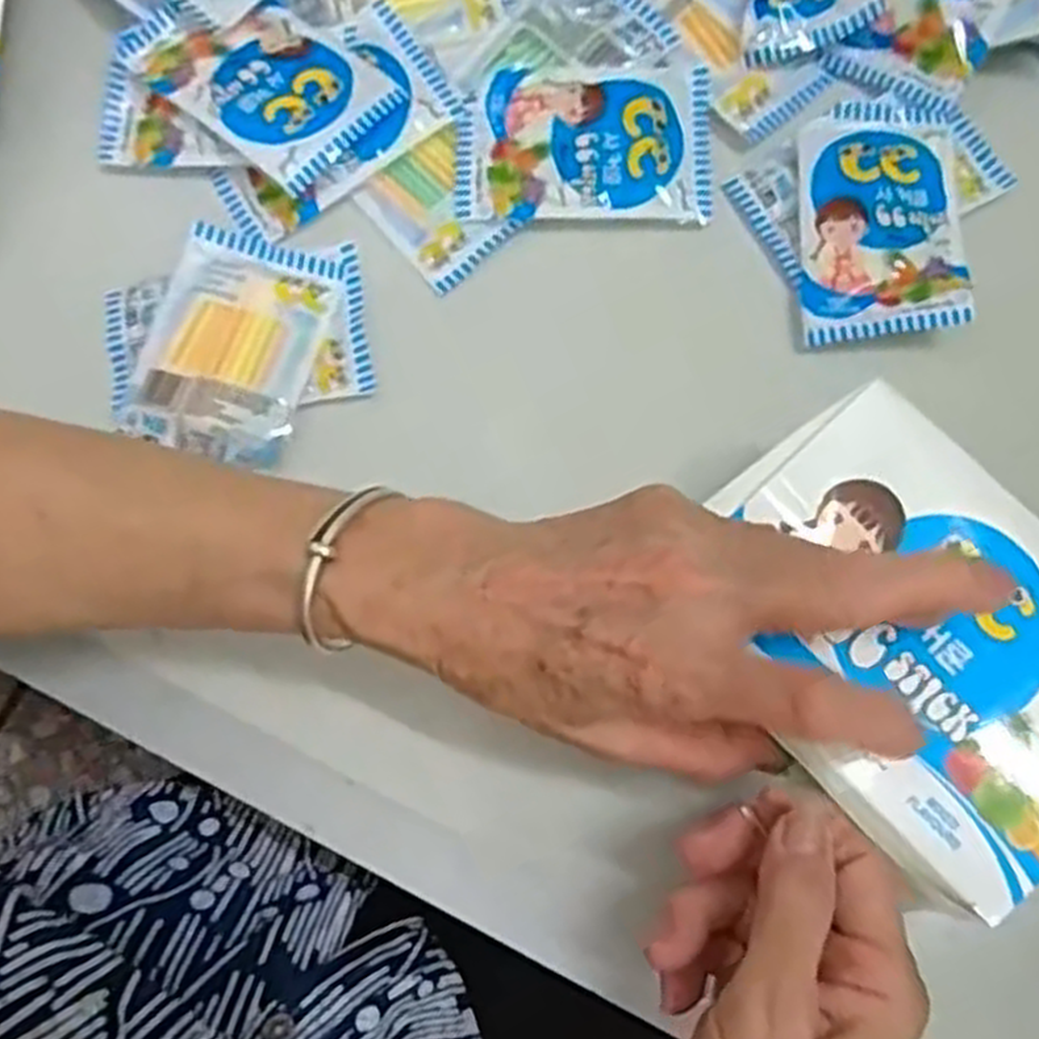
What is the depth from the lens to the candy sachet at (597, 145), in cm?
39.5
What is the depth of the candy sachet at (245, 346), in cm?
38.1
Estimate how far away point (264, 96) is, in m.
0.387
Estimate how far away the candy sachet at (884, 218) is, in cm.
39.0
